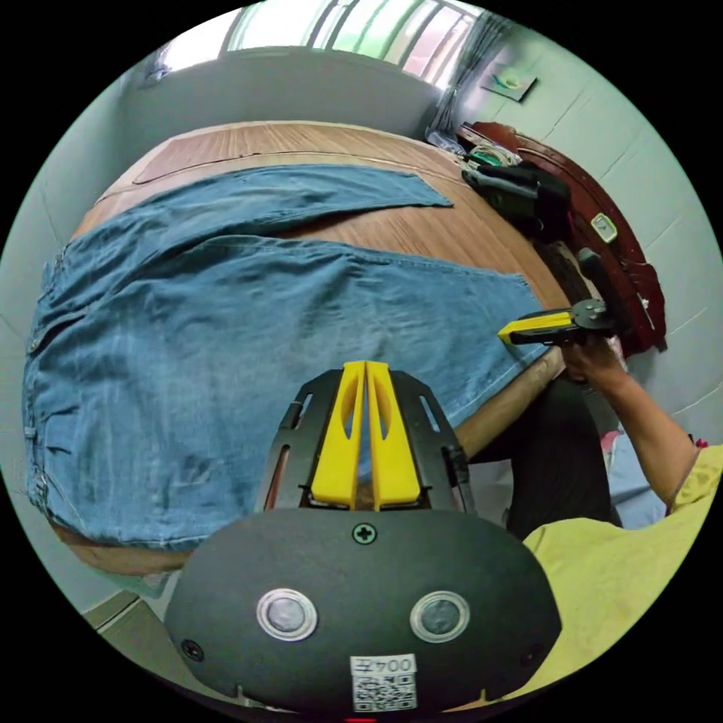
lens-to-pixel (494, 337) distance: 11.5 inches.
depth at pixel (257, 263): 8.7 inches.
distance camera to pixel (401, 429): 3.3 inches.
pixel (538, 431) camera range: 12.3 inches.
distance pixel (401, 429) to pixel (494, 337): 11.3 inches.
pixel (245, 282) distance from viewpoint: 8.3 inches.
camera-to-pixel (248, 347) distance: 7.4 inches.
